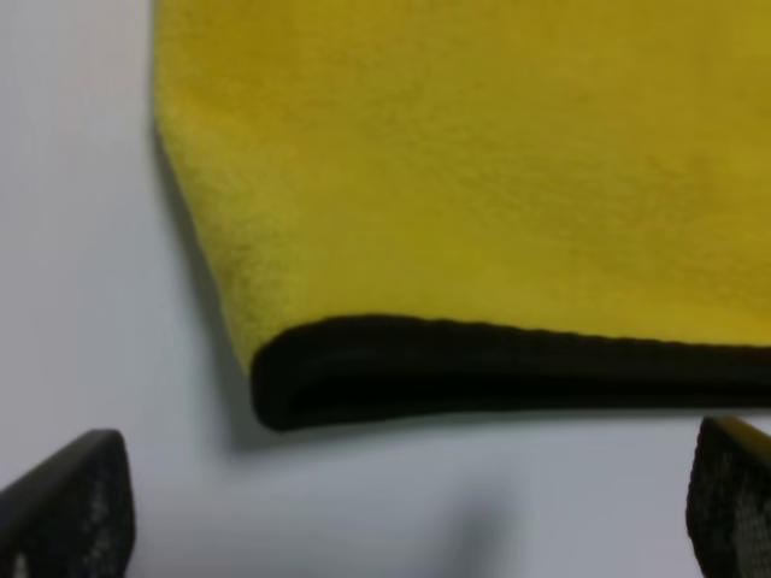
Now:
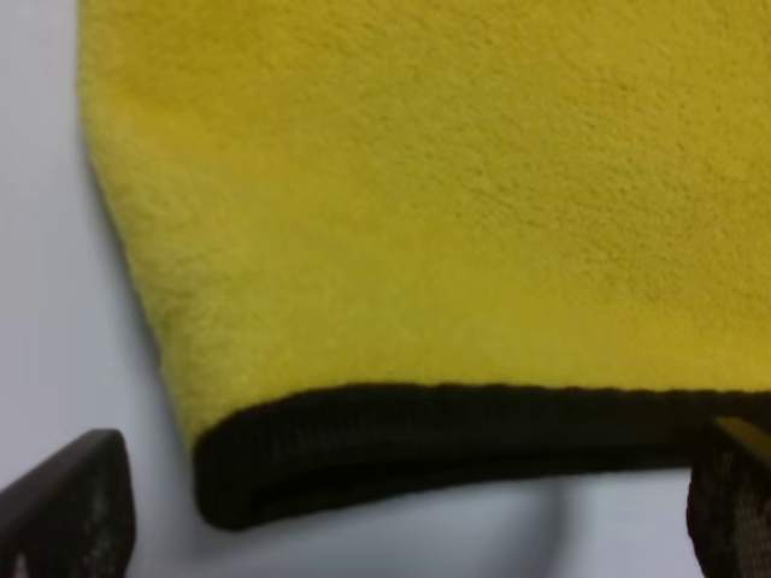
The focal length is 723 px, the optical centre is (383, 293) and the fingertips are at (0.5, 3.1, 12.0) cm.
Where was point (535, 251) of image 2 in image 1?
[512, 228]
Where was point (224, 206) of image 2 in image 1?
[272, 183]
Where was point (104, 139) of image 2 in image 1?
[177, 132]
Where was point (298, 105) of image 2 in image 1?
[322, 109]
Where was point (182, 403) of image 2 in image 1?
[243, 327]
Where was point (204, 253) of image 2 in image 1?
[258, 216]
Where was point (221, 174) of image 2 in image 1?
[265, 161]
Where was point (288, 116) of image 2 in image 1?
[315, 118]
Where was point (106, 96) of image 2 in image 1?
[177, 100]
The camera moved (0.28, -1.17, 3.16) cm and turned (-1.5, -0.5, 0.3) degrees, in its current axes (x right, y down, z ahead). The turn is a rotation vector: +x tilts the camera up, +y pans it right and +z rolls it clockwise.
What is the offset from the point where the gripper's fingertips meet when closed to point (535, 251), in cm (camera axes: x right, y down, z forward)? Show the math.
Match in image 1: (512, 228)
Lens distortion: small
Without the rotation = (512, 228) rotated by (1.5, 0.5, -0.3) degrees = (518, 208)
Shift in y = 208 - 251 = -43 px
Pixels from centre = 208 - 293 = -85 px
Depth = (focal length * move down - pixels from centre * move ahead) / shift = (723 * (-1.17) - (-85) * 3.16) / (-43) = (-845.91 - (-268.6)) / (-43) = -577.31 / (-43) = 13.4 cm
Right of the camera = (x - centre x) * depth / focal length = (535 - 383) * 13.4 / 723 = 2.8 cm
Down from the camera = (y - centre y) * depth / focal length = (251 - 293) * 13.4 / 723 = -0.8 cm
From the fingertips = (right, down, depth) - fingertips = (2.8, -0.8, 13.4) - (0.5, 3.1, 12.0) = (2.3, -3.9, 1.4) cm
Between the fingers? no
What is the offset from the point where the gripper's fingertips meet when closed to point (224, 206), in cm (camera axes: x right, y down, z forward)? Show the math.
Match in image 1: (272, 183)
Lens distortion: small
Without the rotation = (272, 183) rotated by (1.5, 0.5, -0.3) degrees = (277, 164)
Shift in x = 277 - 224 = 53 px
Pixels from centre = 277 - 383 = -106 px
Depth = (focal length * move right - pixels from centre * move ahead) / shift = (723 * 0.28 - (-106) * 3.16) / 53 = (202.44 - (-334.96)) / 53 = 537.4 / 53 = 10.1 cm
Right of the camera = (x - centre x) * depth / focal length = (224 - 383) * 10.1 / 723 = -2.2 cm
Down from the camera = (y - centre y) * depth / focal length = (206 - 293) * 10.1 / 723 = -1.2 cm
From the fingertips = (right, down, depth) - fingertips = (-2.2, -1.2, 10.1) - (0.5, 3.1, 12.0) = (-2.7, -4.3, -1.9) cm
Between the fingers? no
